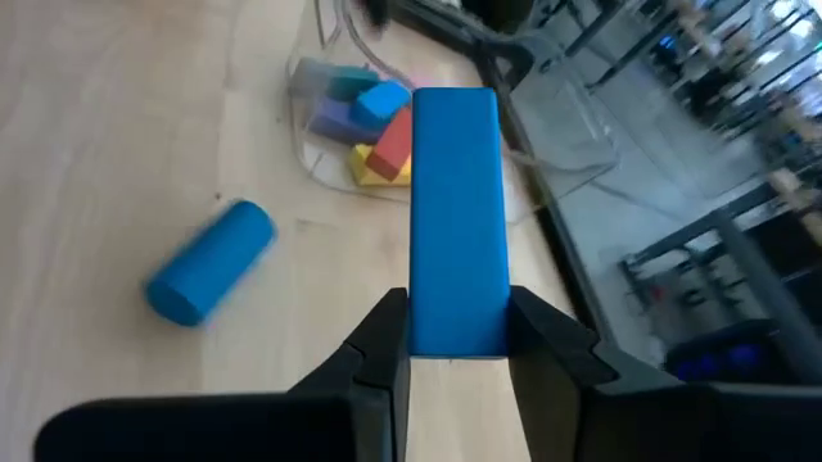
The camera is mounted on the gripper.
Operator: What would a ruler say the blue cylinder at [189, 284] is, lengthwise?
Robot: 2.7 inches.
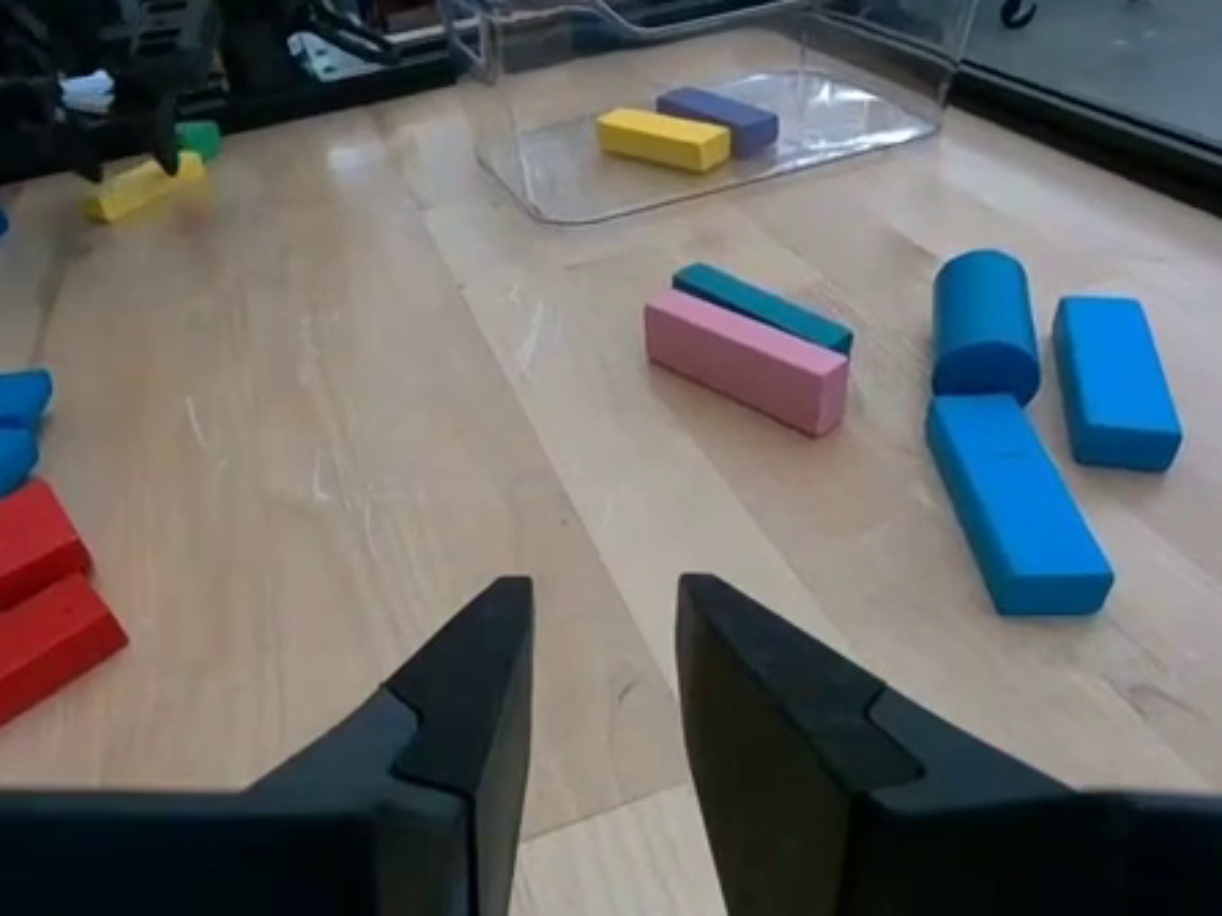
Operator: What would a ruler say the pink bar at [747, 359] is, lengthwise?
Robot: 3.0 inches.
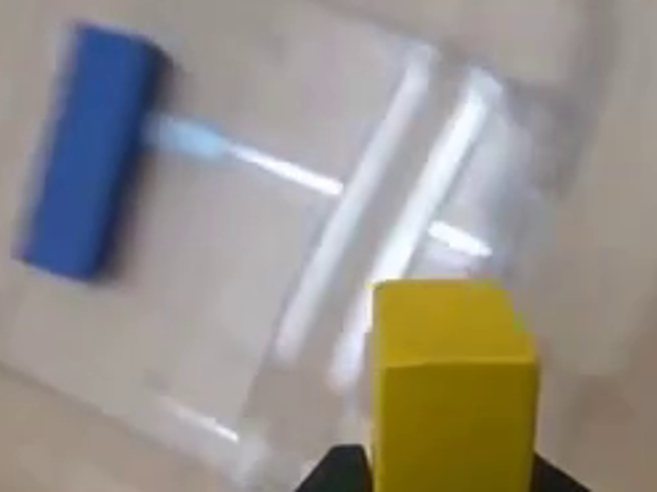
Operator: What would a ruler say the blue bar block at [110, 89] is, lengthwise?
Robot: 2.9 inches.
